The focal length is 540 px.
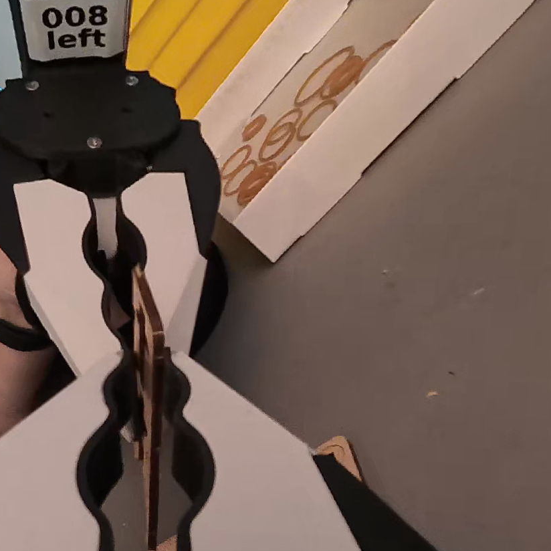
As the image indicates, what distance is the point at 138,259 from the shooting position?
19.4 cm

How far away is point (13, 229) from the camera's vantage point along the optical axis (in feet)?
0.577

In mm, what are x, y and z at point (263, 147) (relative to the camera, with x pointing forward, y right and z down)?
(394, -13, -80)

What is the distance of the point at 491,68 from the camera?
0.913 feet

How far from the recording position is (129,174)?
0.693 feet

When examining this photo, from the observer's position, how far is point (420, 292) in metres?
0.215

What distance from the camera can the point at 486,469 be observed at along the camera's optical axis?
0.506 ft

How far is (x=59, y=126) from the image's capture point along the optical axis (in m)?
0.208

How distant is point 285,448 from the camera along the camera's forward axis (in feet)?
0.313

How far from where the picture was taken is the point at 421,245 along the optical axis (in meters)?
0.232
